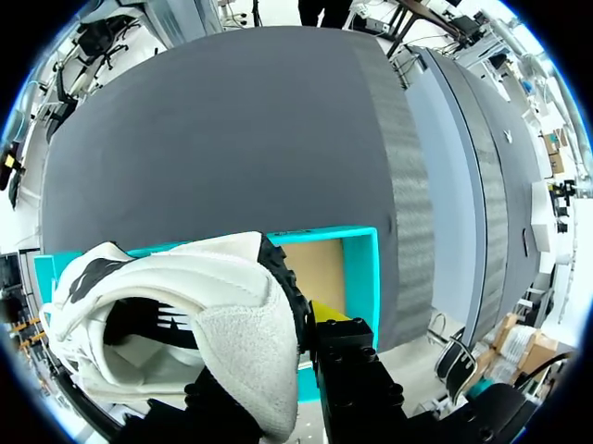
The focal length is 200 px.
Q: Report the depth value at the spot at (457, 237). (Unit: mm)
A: 581 millimetres
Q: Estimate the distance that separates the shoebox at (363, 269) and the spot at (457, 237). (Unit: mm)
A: 619 millimetres
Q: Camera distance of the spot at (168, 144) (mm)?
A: 354 millimetres
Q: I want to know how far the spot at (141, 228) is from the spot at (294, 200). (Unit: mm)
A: 359 millimetres
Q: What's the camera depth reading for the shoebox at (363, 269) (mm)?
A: 283 millimetres
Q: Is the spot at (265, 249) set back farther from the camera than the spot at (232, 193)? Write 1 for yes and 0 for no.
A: 0
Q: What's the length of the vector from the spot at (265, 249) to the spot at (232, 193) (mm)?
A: 282 millimetres
